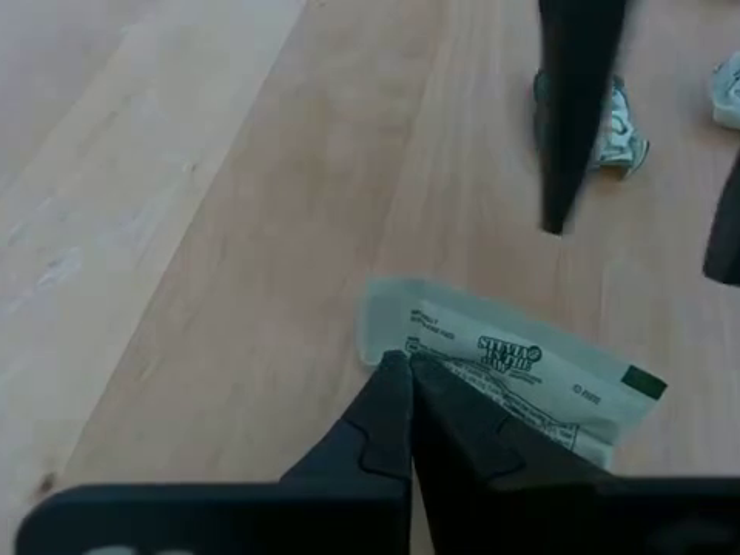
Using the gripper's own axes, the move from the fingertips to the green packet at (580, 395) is 35 mm to the right, 1 mm down and 9 mm back.
